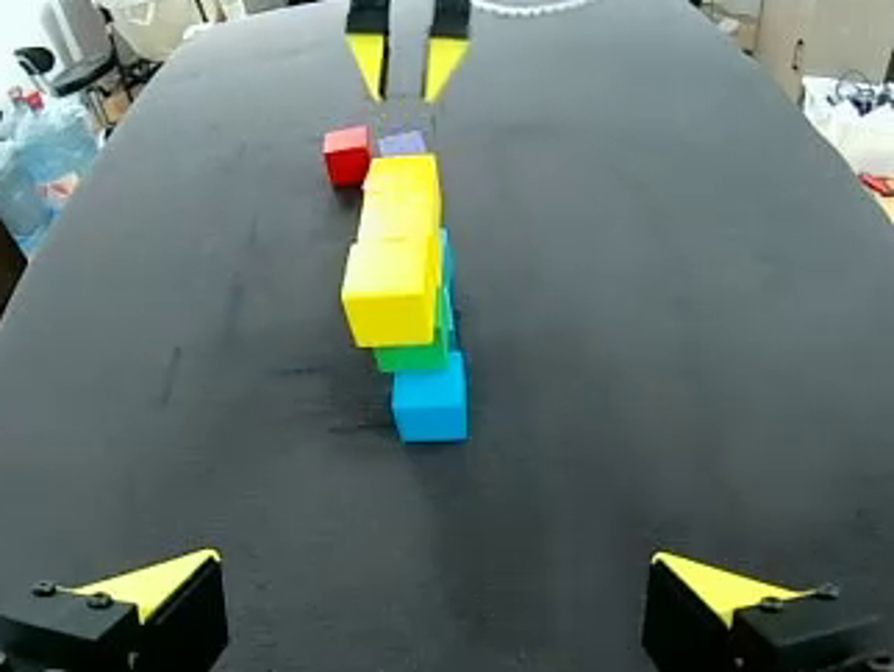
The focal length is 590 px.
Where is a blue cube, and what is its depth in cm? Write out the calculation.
Pixel: (426, 398)
Edge pixels: (392, 401), (464, 396)
Apparent size = sqrt((464 - 392)**2 + (401 - 396)**2) = 72 px
True size ~ 3.1 cm
Depth = focal length * true size / apparent size = 590 * 3.1 / 72 = 25.4 cm
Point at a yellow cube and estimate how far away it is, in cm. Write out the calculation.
Pixel: (390, 279)
Edge pixels: (391, 240), (391, 345)
Apparent size = 345 - 240 = 105 px
True size ~ 4.0 cm
Depth = focal length * true size / apparent size = 590 * 4.0 / 105 = 22.5 cm
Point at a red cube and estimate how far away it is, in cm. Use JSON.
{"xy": [353, 143], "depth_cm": 38.5}
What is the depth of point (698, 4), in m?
2.059
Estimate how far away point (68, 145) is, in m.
1.666
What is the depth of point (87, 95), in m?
1.935
